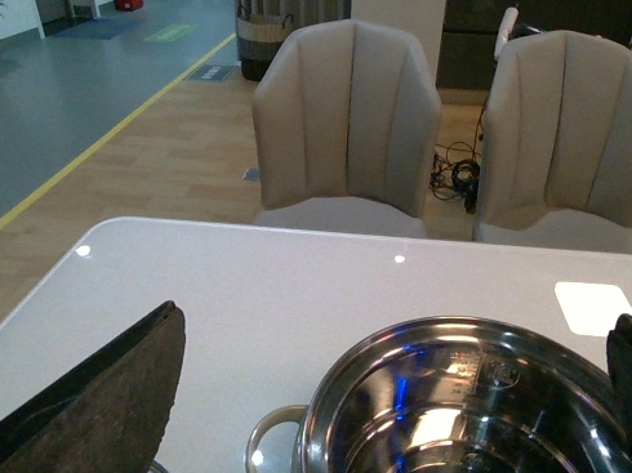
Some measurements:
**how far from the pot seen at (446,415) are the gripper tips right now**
~35.4 centimetres

